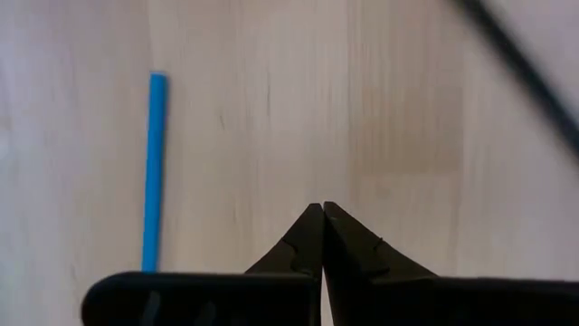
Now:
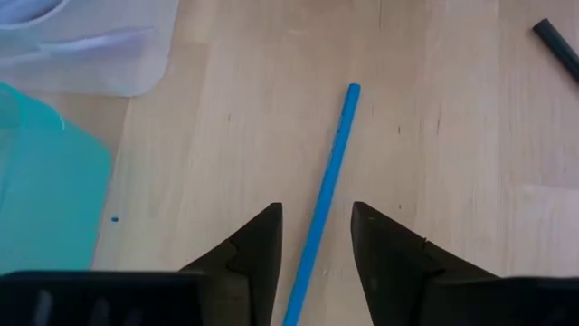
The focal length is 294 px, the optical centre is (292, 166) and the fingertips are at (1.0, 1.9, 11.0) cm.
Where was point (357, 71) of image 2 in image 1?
[161, 55]
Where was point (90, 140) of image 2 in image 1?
out of view
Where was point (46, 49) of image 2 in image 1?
out of view
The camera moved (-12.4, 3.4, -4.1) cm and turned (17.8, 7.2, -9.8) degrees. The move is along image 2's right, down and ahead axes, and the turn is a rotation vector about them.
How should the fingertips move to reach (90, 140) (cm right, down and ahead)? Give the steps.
Same point in image 1: out of view, so can't triangulate
Depth by eye ≈ 16.2 cm
Right of the camera ≈ -11.3 cm
Down from the camera ≈ -1.4 cm
Offset = (right, down, depth) - fingertips = (-11.3, -1.4, 16.2) - (1.0, 1.9, 11.0) = (-12.3, -3.3, 5.2) cm
Would the fingertips close on that exact spot? no
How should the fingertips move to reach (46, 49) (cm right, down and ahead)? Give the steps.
Same point in image 1: out of view, so can't triangulate
Depth by eye ≈ 18.5 cm
Right of the camera ≈ -15.7 cm
Down from the camera ≈ -7.4 cm
Offset = (right, down, depth) - fingertips = (-15.7, -7.4, 18.5) - (1.0, 1.9, 11.0) = (-16.7, -9.3, 7.5) cm
Would the fingertips close on that exact spot? no
